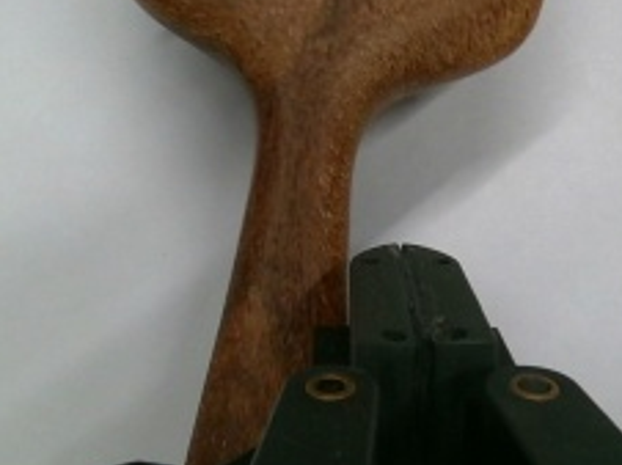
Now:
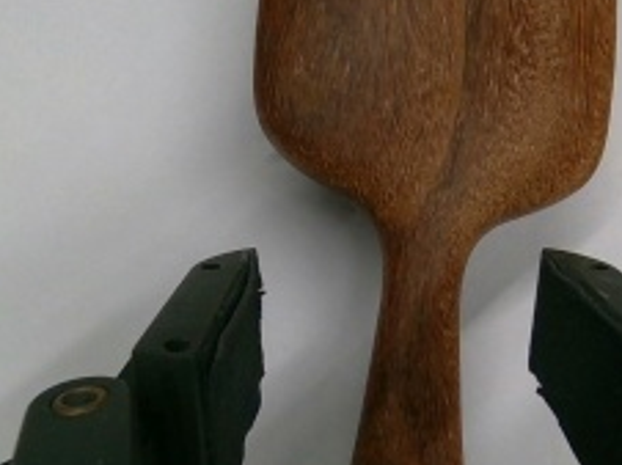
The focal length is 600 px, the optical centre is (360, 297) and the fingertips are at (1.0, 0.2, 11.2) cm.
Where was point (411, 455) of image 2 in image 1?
[272, 363]
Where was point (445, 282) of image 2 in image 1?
[326, 151]
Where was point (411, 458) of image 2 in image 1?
[272, 367]
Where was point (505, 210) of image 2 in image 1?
[407, 67]
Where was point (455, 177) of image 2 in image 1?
[339, 20]
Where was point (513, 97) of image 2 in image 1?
out of view
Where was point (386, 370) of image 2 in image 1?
[249, 258]
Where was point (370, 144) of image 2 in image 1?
out of view
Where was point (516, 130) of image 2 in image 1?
out of view
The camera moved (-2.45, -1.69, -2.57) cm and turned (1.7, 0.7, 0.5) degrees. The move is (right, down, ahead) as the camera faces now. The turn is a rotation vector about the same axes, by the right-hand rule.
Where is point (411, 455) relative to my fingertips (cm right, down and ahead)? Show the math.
In image 1: (272, 363)
Lens distortion: small
Without the rotation = (272, 363) rotated by (-1.7, -0.7, -0.5) degrees = (265, 382)
Disparity in x = 265 − 411 = -146 px
Pixels from centre = 265 − 360 = -95 px
Depth = (focal length × move right − pixels from centre × move ahead) / disparity = (600 × (-2.45) − (-95) × (-2.57)) / (-146) = (-1470 − 244.15) / (-146) = -1714.15 / (-146) = 11.7 cm
Right of the camera = (x − centre x) × depth / focal length = (411 − 360) × 11.7 / 600 = 1.0 cm
Down from the camera = (y − centre y) × depth / focal length = (455 − 297) × 11.7 / 600 = 3.1 cm
Offset = (right, down, depth) − fingertips = (1.0, 3.1, 11.7) − (1.0, 0.2, 11.2) = (0.0, 2.9, 0.5) cm
Is that point where the fingertips would close? no
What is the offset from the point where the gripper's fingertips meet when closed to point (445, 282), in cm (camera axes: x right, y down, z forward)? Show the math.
In image 1: (326, 151)
Lens distortion: small
Without the rotation = (326, 151) rotated by (-1.7, -0.7, -0.5) degrees = (318, 170)
Disparity in x = 318 − 445 = -127 px
Pixels from centre = 318 − 360 = -42 px
Depth = (focal length × move right − pixels from centre × move ahead) / disparity = (600 × (-2.45) − (-42) × (-2.57)) / (-127) = (-1470 − 107.94) / (-127) = -1577.94 / (-127) = 12.4 cm
Right of the camera = (x − centre x) × depth / focal length = (445 − 360) × 12.4 / 600 = 1.8 cm
Down from the camera = (y − centre y) × depth / focal length = (282 − 297) × 12.4 / 600 = -0.3 cm
Offset = (right, down, depth) − fingertips = (1.8, -0.3, 12.4) − (1.0, 0.2, 11.2) = (0.8, -0.5, 1.2) cm
Is that point where the fingertips would close? maybe
